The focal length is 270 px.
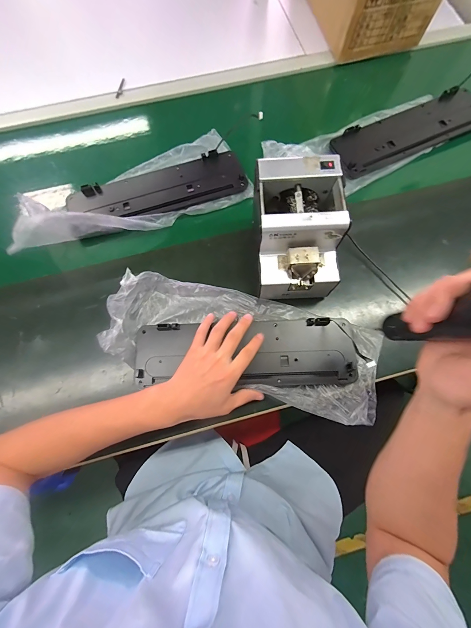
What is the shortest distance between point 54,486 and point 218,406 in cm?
93.7

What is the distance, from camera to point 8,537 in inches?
10.59

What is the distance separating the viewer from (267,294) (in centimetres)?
47.5

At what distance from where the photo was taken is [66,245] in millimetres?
544

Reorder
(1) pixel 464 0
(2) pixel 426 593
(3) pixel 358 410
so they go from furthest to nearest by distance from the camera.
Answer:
(1) pixel 464 0 → (3) pixel 358 410 → (2) pixel 426 593

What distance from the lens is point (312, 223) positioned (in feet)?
1.229

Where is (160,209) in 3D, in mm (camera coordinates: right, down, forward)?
(-149, -208, 535)

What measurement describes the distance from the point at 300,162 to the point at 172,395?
0.389 m

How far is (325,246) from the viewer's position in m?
0.425

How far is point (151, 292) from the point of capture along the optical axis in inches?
19.12

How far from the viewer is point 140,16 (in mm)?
1104

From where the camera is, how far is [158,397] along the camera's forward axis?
0.385 metres

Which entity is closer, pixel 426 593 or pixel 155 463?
pixel 426 593

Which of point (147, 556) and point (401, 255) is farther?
point (401, 255)

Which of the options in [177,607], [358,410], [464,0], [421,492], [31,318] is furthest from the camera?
[464,0]

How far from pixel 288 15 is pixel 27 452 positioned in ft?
3.773

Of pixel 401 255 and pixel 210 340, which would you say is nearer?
pixel 210 340

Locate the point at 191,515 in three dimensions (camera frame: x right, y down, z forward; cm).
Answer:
(-5.8, 26.7, 35.5)

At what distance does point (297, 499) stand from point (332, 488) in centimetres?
7.4

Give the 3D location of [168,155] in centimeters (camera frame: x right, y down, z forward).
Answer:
(-14.3, -33.8, 57.2)

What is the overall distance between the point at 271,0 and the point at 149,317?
0.934 m

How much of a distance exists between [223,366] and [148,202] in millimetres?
370

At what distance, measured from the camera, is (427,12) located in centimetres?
59.5
